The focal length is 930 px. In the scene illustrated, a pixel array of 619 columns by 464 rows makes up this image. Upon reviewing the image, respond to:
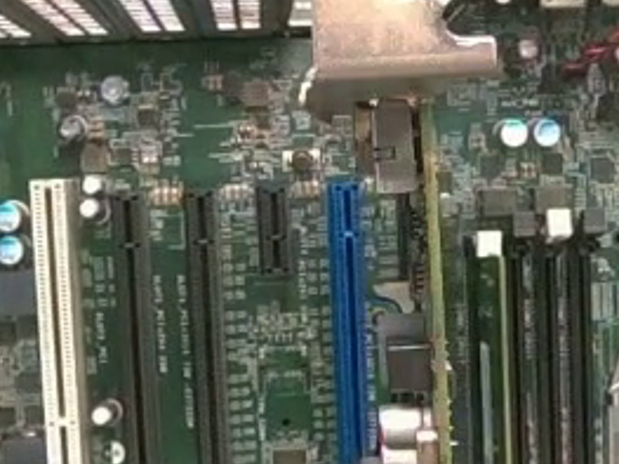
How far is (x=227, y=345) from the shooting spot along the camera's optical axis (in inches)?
10.64

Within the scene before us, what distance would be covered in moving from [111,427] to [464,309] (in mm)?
108

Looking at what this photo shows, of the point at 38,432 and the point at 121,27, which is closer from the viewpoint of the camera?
the point at 121,27

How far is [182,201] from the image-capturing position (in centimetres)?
26.7

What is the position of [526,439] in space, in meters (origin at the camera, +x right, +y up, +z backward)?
(0.064, -0.062, -0.273)

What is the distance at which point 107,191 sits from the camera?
0.870 ft

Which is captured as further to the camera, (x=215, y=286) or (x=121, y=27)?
(x=215, y=286)

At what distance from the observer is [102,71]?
266 mm

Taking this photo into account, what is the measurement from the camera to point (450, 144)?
0.889 feet

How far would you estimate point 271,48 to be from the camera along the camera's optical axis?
0.879 ft

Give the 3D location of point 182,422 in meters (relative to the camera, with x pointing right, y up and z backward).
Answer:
(-0.037, -0.055, -0.270)

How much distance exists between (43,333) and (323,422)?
0.084m

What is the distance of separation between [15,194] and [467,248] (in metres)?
0.130

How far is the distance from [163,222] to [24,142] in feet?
0.148

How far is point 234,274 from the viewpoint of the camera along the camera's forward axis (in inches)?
10.62

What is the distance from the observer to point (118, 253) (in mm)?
264

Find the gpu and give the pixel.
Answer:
(436, 359)
